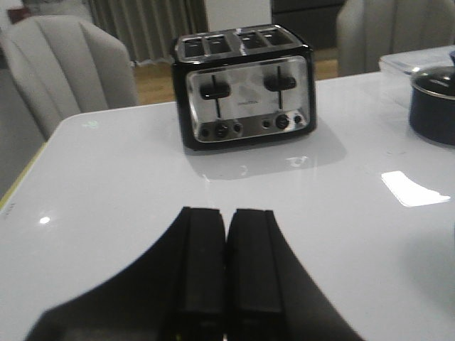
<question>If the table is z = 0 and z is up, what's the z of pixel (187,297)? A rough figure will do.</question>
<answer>It's 27 cm up.</answer>
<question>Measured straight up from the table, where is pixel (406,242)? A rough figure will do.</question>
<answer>Its height is 0 cm.</answer>
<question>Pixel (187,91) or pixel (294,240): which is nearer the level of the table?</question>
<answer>Pixel (294,240) is lower.</answer>
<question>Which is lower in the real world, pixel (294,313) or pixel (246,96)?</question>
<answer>Pixel (246,96) is lower.</answer>
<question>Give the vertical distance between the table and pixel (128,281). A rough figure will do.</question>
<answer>It's 27 cm up.</answer>
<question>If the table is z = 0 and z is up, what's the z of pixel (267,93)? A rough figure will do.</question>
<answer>It's 10 cm up.</answer>
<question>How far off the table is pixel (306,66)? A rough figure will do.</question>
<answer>Its height is 14 cm.</answer>
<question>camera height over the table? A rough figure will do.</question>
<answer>It's 33 cm up.</answer>
